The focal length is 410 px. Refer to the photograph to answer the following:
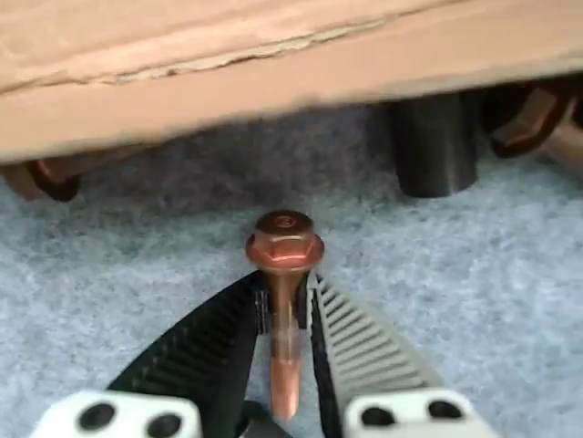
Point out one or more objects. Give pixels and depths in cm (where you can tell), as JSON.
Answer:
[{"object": "copper bolt", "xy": [283, 301], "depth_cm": 11.4}, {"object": "cardboard box", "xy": [272, 74]}]

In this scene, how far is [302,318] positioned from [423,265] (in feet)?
0.125

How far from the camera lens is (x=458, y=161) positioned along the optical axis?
0.095 m

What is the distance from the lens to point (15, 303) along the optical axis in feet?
0.420

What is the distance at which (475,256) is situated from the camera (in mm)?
118

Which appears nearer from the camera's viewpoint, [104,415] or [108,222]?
[104,415]

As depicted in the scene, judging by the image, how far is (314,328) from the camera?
106 millimetres

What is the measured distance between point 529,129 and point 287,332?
80 millimetres

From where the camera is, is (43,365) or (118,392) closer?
(118,392)

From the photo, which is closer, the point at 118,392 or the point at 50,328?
the point at 118,392

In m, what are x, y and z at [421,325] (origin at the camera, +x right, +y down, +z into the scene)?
(0.042, 0.034, 0.128)

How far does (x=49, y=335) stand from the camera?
13.3 centimetres

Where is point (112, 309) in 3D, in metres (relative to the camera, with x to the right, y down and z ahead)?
(-0.053, 0.029, 0.127)

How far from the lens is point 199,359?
0.295 feet

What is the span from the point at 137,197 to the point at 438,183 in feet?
0.257

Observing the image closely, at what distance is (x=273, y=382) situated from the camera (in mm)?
129

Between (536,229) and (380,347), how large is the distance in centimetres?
5.8

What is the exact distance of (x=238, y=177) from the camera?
0.111 metres
